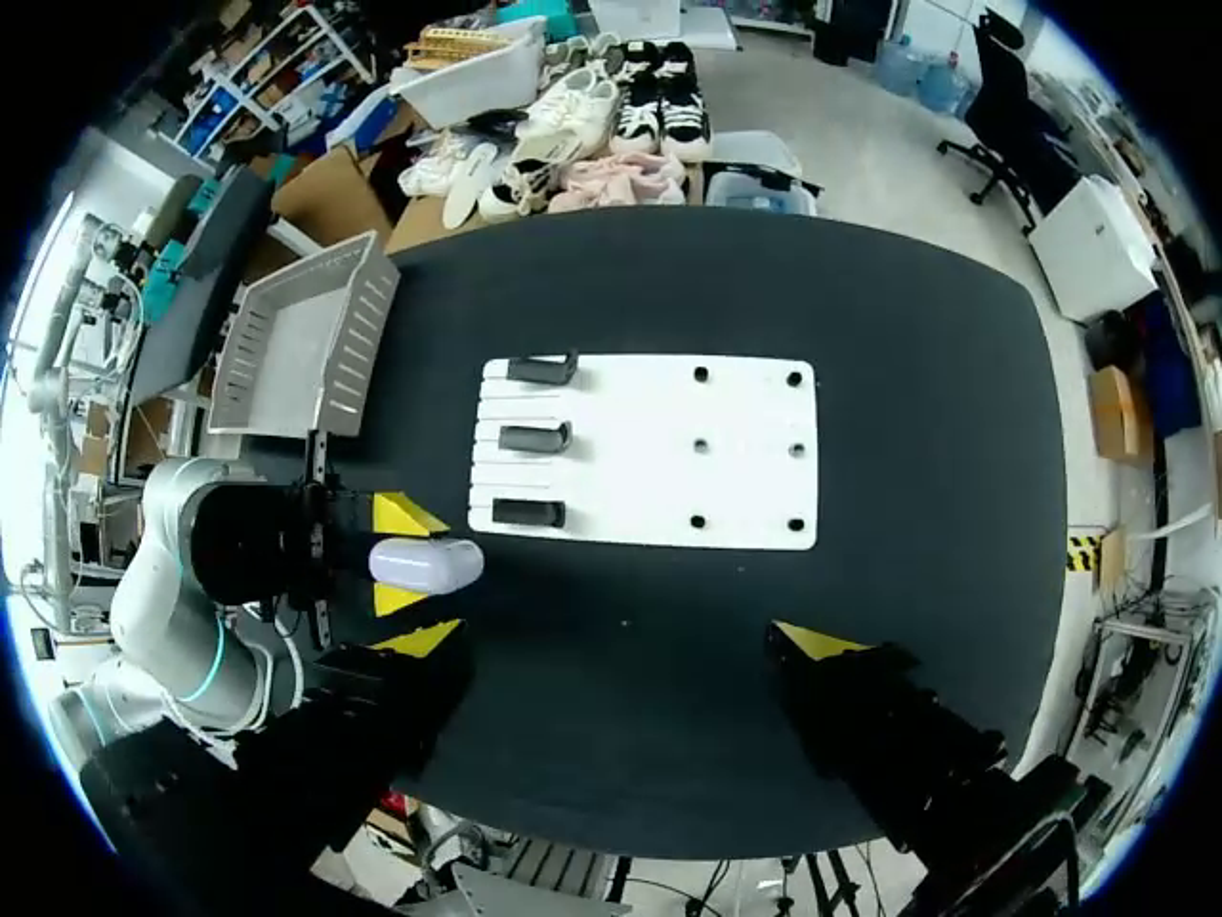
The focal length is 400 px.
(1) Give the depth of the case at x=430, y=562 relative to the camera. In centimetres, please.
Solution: Approx. 15.9 cm.
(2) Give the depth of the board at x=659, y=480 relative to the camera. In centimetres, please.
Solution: Approx. 32.4 cm.
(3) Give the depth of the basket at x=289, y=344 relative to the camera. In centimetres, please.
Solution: Approx. 44.1 cm.
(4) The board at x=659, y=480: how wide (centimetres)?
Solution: Approx. 16.1 cm.
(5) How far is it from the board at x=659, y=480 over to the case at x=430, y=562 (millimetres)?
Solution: Approx. 204 mm.
